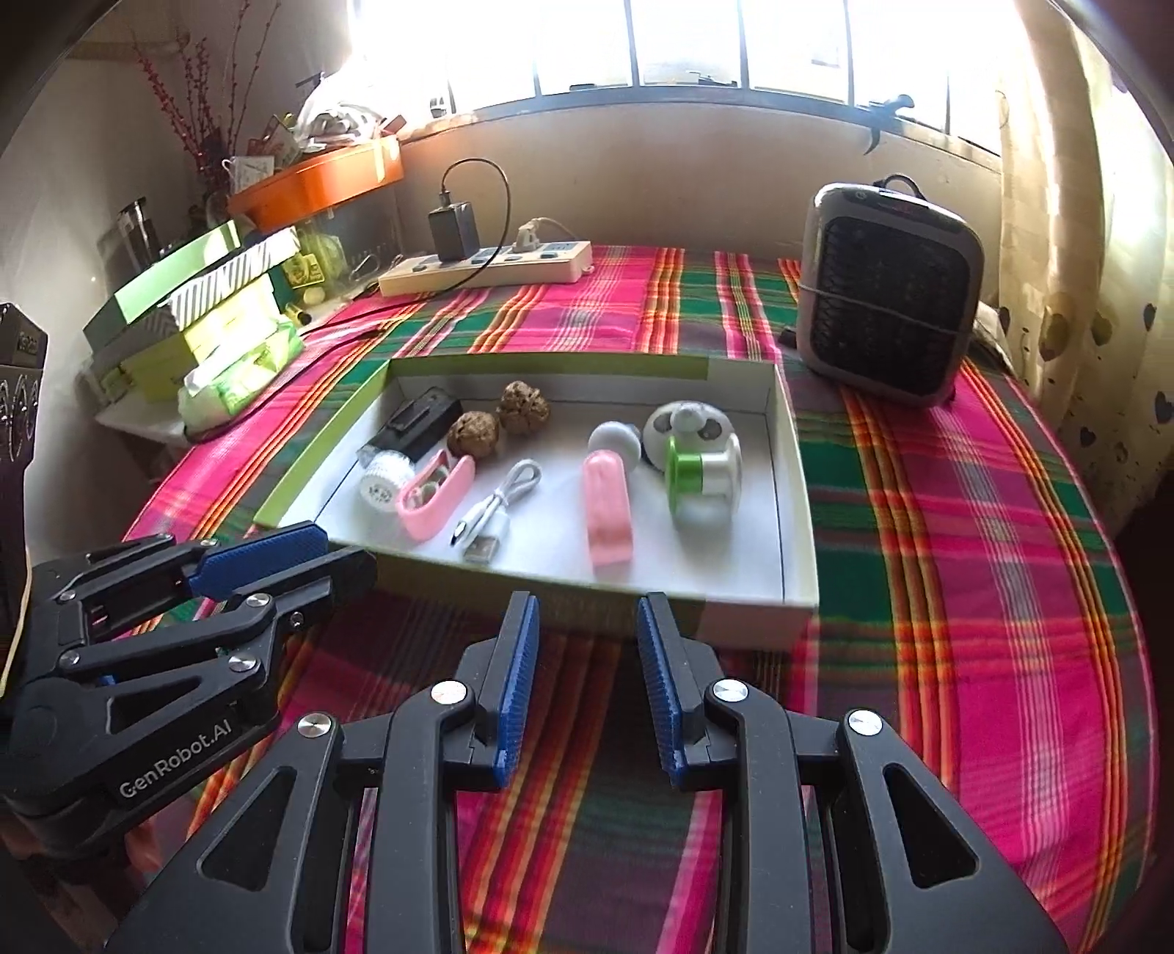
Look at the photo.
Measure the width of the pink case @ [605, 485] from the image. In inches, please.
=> 0.7 inches
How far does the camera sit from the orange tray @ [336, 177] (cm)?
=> 41.2 centimeters
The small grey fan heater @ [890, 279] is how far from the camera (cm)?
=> 19.2 centimeters
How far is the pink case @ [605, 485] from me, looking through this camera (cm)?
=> 18.2 centimeters
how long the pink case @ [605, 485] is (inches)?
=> 1.9 inches
